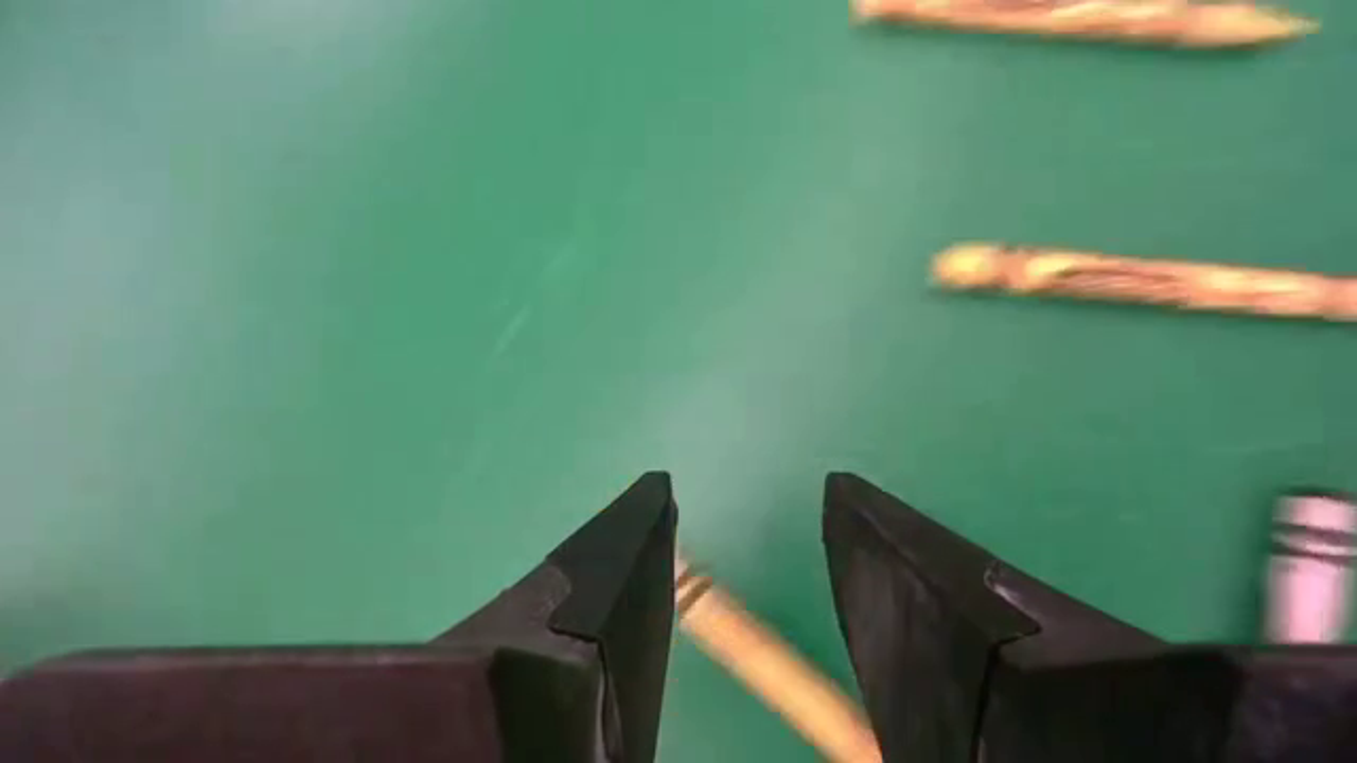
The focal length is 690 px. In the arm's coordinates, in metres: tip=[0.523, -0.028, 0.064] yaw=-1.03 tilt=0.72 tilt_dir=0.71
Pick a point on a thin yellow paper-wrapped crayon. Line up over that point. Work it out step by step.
Thin yellow paper-wrapped crayon: pixel (764, 668)
Going straight down, the gripper lands at: (763, 553)
Error right in the picture ~ -0.001 m
Error up in the picture ~ -0.025 m
Picture right, in the arm's axes = (cos(yaw), sin(yaw)) = (cos(-1.03), sin(-1.03)) = (0.515, -0.857)
Picture up, in the arm's axes = (-sin(yaw), cos(yaw)) = (0.857, 0.515)
Move = error right * picture right + error up * picture up = -0.001 * (0.515, -0.857) + (-0.025) * (0.857, 0.515) = (-0.022, -0.012) m
Goal = tip + move = (0.523, -0.028) + (-0.022, -0.012) = (0.501, -0.040) m
Length of the move = sqrt((-0.022)**2 + (-0.012)**2) = 0.025 m
Lined up before moving (within 0.02 m)? 0.025 >= 0.02, so no
